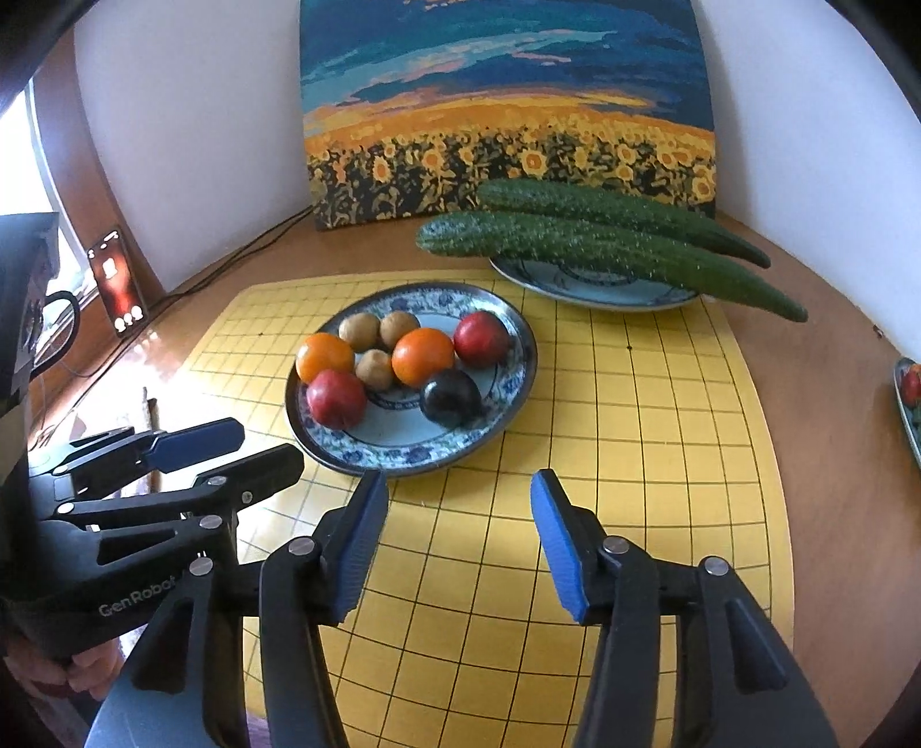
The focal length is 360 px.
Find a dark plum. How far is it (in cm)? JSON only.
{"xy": [451, 396], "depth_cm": 16.5}
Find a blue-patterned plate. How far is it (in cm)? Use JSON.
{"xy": [507, 415], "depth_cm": 16.7}
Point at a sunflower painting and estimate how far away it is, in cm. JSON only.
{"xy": [507, 103], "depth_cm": 28.8}
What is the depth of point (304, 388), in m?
0.202
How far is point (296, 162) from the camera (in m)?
0.405
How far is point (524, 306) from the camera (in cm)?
24.1
